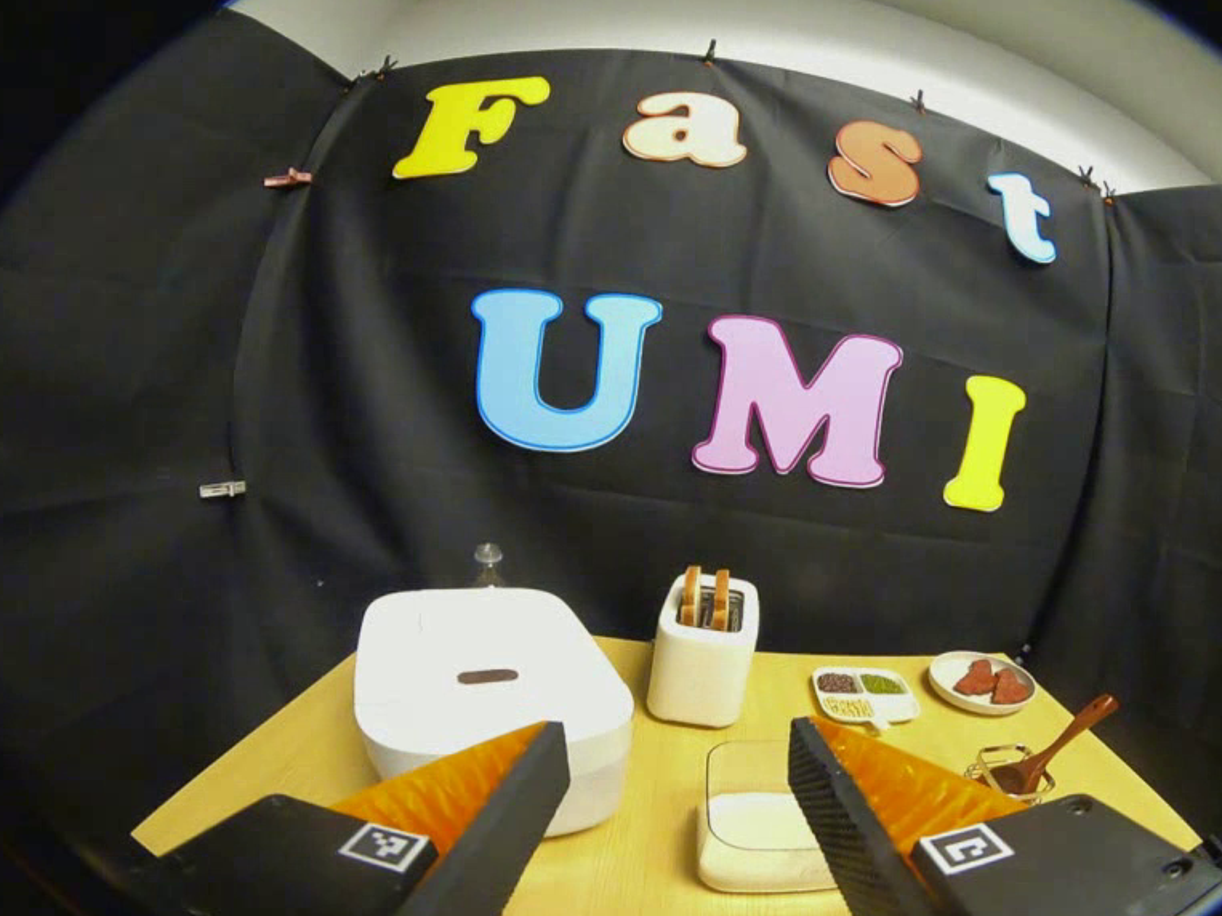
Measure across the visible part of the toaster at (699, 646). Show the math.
Real size ~ 12.2 cm
Edge pixels: (654, 639), (754, 655)
Size in pixels = sqrt((754 - 654)**2 + (655 - 639)**2) = 101 px
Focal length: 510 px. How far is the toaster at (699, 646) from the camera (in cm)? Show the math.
Distance = focal length * real size / size in pixels = 510 * 12.2 / 101 = 61.6 cm
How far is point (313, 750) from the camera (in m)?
0.40
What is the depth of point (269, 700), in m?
0.71
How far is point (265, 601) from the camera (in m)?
0.75
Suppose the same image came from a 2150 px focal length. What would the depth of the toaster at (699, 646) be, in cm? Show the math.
Distance = focal length * real size / size in pixels = 2150 * 12.2 / 101 = 259.7 cm
